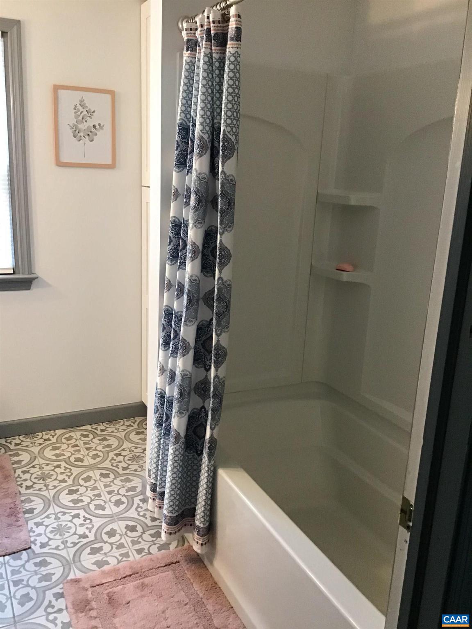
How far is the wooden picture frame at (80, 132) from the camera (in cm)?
281.4
